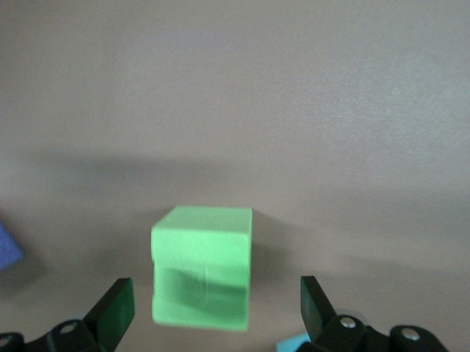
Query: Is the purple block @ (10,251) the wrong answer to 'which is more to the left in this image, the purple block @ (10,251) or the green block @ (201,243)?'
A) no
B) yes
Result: A
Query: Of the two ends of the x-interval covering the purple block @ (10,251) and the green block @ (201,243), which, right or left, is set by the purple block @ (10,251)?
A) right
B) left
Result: B
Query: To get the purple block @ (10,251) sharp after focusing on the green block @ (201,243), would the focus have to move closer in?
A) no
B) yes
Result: A
